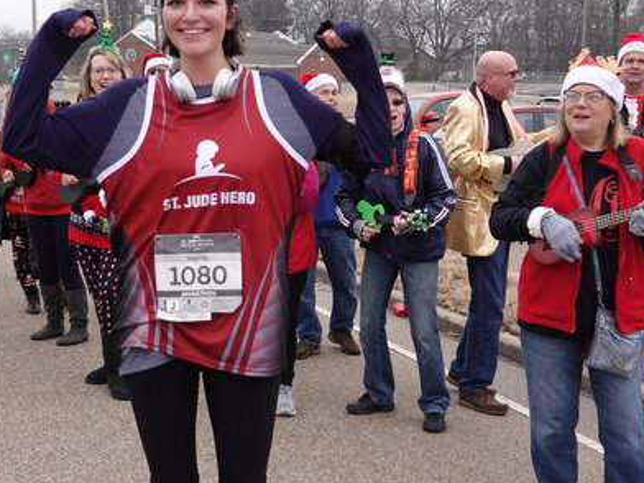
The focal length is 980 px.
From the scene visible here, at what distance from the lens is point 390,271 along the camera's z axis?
18.5 feet

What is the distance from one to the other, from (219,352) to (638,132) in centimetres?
474

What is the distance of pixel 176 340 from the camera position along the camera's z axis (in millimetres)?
2574

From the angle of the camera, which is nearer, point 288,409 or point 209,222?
point 209,222

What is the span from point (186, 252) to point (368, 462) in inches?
100

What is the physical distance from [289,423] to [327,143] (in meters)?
3.00

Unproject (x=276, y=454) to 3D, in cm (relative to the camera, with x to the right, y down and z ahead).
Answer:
(-23, 106, 488)

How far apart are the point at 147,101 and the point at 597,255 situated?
2.00 metres

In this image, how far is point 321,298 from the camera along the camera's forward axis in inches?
362

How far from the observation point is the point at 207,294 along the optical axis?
2.57 m

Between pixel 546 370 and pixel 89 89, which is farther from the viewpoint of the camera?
pixel 89 89

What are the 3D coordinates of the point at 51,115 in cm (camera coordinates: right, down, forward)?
(-73, -34, 260)

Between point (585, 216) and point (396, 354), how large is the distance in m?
3.53

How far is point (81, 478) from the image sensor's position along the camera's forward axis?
440 cm

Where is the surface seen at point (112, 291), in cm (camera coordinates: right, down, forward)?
(-117, 28, 542)

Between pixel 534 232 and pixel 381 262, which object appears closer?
pixel 534 232

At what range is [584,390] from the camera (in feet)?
20.5

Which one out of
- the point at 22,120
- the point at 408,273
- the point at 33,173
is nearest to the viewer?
the point at 22,120

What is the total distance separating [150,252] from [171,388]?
37 cm

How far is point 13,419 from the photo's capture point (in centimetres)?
526

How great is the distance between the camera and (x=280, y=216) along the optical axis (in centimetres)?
265

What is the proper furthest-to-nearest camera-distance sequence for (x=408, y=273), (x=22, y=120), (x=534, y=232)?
(x=408, y=273) → (x=534, y=232) → (x=22, y=120)

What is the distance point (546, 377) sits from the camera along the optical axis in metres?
3.94
